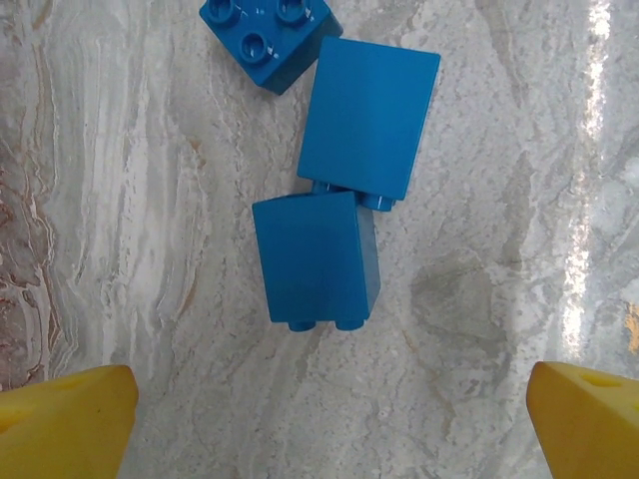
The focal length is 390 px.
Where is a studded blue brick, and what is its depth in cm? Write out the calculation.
Position in the image: (371, 95)
Edge pixels: (351, 188), (382, 46)
Apparent span = √((382 − 351)² + (188 − 46)²) = 145 px
Actual span ≈ 3.9 cm
Depth = focal length × actual span ÷ apparent span = 390 × 3.9 ÷ 145 = 10.5 cm
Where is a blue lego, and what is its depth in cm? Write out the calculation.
Position in the image: (316, 239)
Edge pixels: (310, 193), (325, 320)
Apparent span = √((325 − 310)² + (320 − 193)²) = 128 px
Actual span ≈ 3.9 cm
Depth = focal length × actual span ÷ apparent span = 390 × 3.9 ÷ 128 = 11.9 cm
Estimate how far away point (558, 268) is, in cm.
12.9
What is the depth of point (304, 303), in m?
0.122
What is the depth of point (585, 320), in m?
0.130
